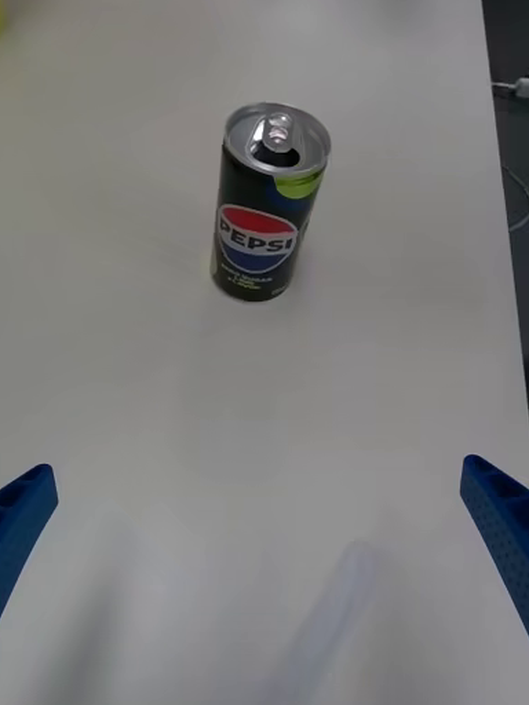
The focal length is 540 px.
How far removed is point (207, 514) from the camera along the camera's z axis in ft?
0.857

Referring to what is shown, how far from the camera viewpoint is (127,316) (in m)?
0.310

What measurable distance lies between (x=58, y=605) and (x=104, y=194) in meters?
0.245

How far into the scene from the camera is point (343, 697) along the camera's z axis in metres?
0.232

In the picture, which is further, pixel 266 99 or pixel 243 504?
pixel 266 99

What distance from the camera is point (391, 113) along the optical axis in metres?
0.449

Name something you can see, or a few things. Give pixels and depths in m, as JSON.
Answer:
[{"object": "can", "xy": [267, 219], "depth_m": 0.265}]

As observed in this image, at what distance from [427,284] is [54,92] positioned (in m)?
0.313

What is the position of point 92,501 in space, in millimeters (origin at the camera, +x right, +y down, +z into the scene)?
(-80, 70, 257)

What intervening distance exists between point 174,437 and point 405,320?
16.0 cm

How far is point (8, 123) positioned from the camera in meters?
0.378

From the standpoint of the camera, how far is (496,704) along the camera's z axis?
23.9 cm

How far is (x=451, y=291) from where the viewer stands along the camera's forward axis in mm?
356

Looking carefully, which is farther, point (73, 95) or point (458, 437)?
point (73, 95)

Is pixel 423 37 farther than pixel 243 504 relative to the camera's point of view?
Yes

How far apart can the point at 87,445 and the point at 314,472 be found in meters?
0.114

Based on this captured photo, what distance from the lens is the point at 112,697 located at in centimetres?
22.0

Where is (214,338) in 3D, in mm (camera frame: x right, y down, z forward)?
(-29, -9, 311)
